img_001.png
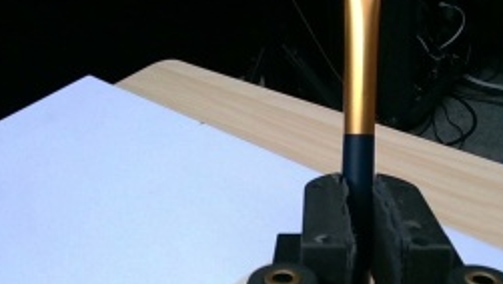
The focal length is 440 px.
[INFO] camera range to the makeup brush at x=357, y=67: 8.4 cm
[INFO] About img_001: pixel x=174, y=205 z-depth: 32.2 cm
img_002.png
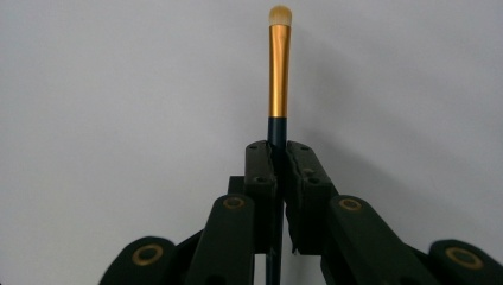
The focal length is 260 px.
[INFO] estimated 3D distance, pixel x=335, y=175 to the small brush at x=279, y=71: 6.8 cm
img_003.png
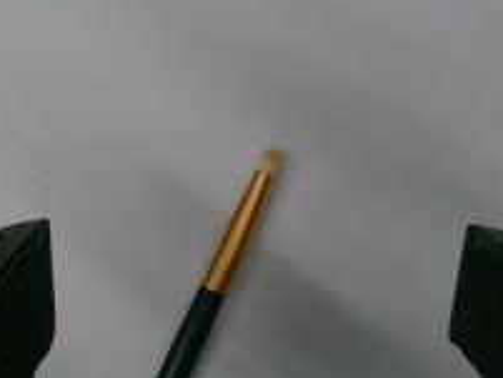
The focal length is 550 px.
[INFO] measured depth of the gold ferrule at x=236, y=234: 15.3 cm
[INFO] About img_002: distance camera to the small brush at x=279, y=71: 8.5 cm
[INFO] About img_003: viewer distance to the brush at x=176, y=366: 14.6 cm
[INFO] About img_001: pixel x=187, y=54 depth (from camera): 110.3 cm
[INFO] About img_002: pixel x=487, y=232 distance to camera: 11.4 cm
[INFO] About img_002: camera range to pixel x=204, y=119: 14.5 cm
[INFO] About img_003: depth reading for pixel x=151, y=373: 14.7 cm
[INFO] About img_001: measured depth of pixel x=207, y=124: 39.9 cm
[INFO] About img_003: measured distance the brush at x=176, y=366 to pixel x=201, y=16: 10.6 cm
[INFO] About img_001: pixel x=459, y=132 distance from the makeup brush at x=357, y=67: 144.3 cm
